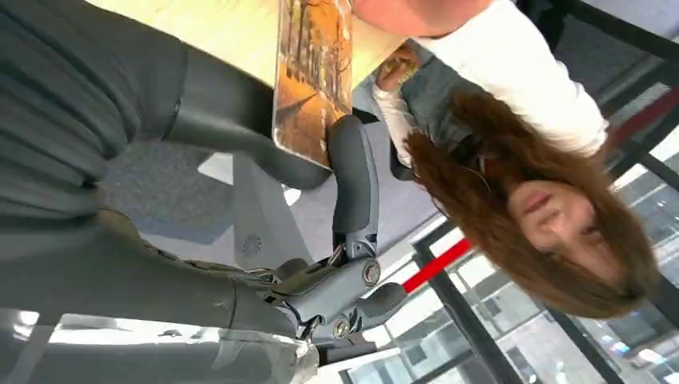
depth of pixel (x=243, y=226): 145 centimeters
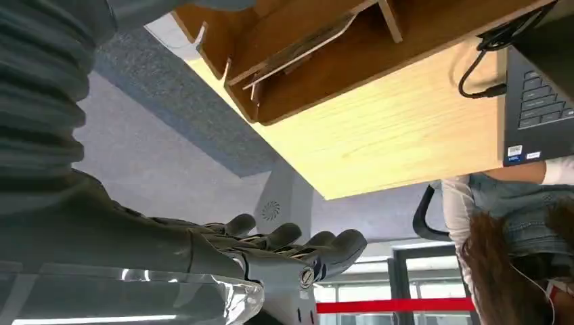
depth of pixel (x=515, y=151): 44 centimeters
